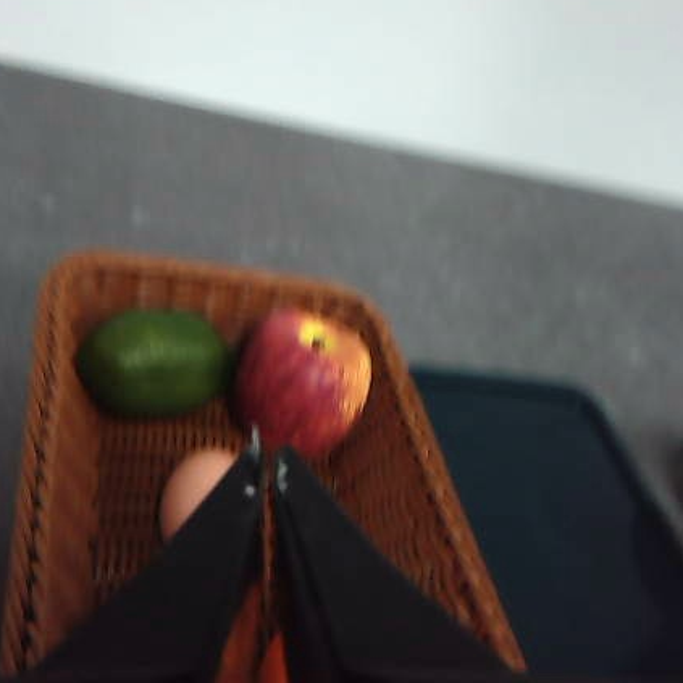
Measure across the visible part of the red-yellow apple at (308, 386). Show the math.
True span ~ 6.7 cm
Endpoints: (241, 361), (362, 407)
Span in pixels = sqrt((362 - 241)**2 + (407 - 361)**2) = 129 px
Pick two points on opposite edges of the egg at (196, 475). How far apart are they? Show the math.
True span ~ 4.1 cm
Endpoints: (160, 519), (218, 449)
Span in pixels = sqrt((218 - 160)**2 + (519 - 449)**2) = 91 px
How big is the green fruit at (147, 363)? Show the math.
True span ~ 7.7 cm
Endpoints: (78, 363), (228, 363)
Span in pixels = 228 - 78 = 150 px
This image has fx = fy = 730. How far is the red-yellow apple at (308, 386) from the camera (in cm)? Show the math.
Depth = focal length * true span / span in pixels = 730 * 6.7 / 129 = 37.9 cm
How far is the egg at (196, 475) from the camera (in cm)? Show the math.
Depth = focal length * true span / span in pixels = 730 * 4.1 / 91 = 32.9 cm
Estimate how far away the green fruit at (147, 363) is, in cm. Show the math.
Depth = focal length * true span / span in pixels = 730 * 7.7 / 150 = 37.5 cm
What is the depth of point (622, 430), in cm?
53.3
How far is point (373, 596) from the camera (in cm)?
8.1
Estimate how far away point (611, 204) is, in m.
0.838
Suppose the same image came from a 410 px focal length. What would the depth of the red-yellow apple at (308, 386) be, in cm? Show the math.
Depth = focal length * true span / span in pixels = 410 * 6.7 / 129 = 21.3 cm
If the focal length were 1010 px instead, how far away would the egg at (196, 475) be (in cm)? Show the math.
Depth = focal length * true span / span in pixels = 1010 * 4.1 / 91 = 45.5 cm
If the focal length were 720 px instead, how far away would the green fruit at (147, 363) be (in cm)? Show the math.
Depth = focal length * true span / span in pixels = 720 * 7.7 / 150 = 37.0 cm
